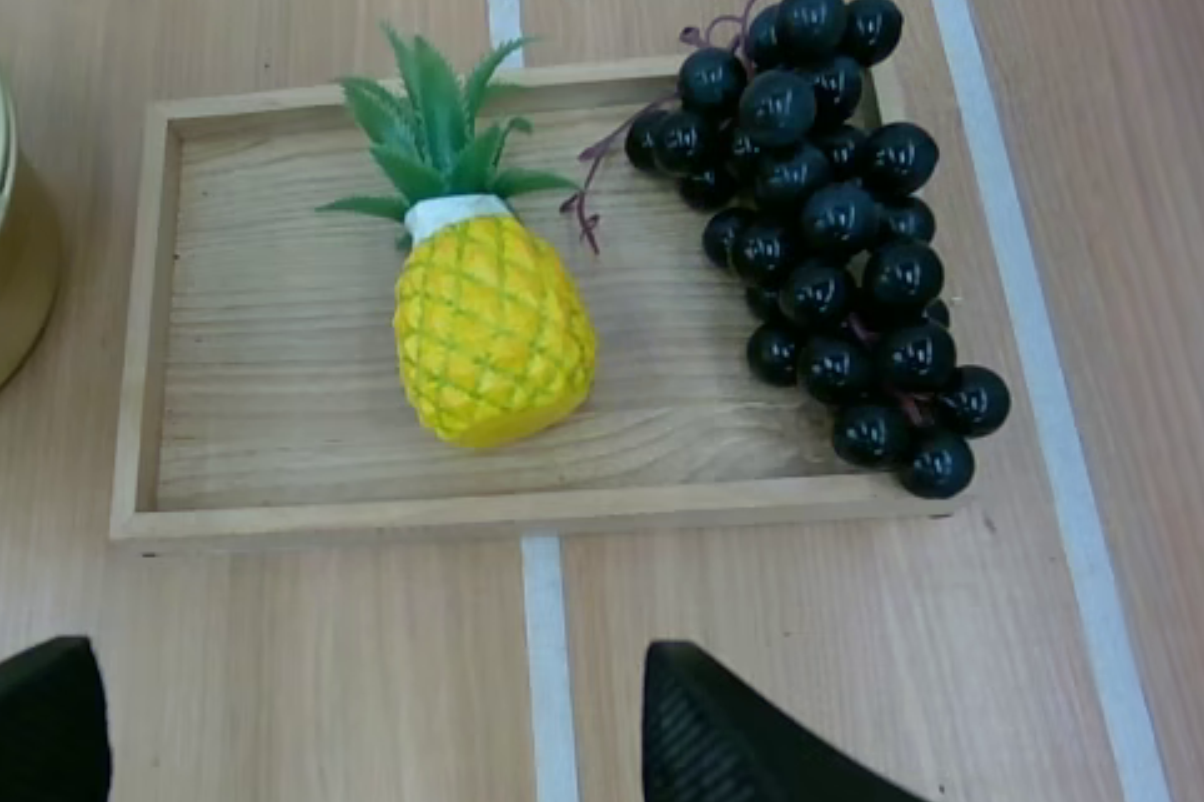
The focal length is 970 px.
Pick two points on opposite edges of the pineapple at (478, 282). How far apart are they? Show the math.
True size ≈ 13.1 cm
Opposite edges: (387, 28), (532, 433)
Size in pixels = √((532 - 387)² + (433 - 28)²) = 430 px
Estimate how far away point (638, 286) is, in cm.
32.5
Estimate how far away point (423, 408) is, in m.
0.28
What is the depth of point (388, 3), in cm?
38.2
